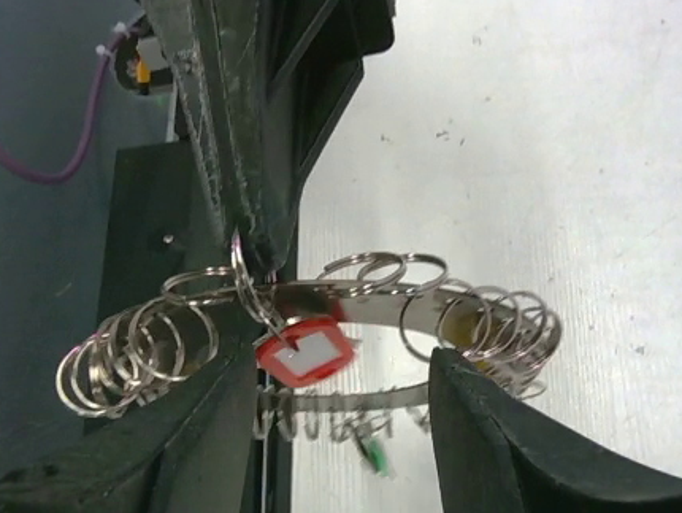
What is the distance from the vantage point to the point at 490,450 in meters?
0.086

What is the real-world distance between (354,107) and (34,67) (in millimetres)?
318

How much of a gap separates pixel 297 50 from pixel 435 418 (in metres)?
0.093

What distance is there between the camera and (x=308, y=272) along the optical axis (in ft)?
1.479

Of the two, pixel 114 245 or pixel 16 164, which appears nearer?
pixel 114 245

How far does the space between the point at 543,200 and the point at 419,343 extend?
0.129m

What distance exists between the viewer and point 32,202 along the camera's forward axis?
53.4 centimetres

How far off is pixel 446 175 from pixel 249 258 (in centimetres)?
32.9

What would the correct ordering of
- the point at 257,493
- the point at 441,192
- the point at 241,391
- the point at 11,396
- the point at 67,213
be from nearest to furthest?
the point at 241,391
the point at 257,493
the point at 441,192
the point at 11,396
the point at 67,213

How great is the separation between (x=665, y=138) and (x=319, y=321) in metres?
0.356

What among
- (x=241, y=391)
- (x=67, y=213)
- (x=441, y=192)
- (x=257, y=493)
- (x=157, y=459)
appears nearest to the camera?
(x=157, y=459)

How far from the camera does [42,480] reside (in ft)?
0.231

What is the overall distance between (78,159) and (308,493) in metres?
0.339

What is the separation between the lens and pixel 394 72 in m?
0.490

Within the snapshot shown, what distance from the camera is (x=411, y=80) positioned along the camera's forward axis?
0.484 m

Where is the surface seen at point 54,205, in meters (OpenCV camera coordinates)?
(-0.239, -0.042, 0.527)

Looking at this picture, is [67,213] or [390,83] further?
[67,213]

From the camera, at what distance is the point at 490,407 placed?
0.103 metres

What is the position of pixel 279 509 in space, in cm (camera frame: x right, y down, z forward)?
(-3.9, 16.4, 39.8)

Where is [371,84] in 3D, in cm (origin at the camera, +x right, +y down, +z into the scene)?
(2.4, -13.3, 49.2)

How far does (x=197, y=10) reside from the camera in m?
0.134

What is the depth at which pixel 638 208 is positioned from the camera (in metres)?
0.405
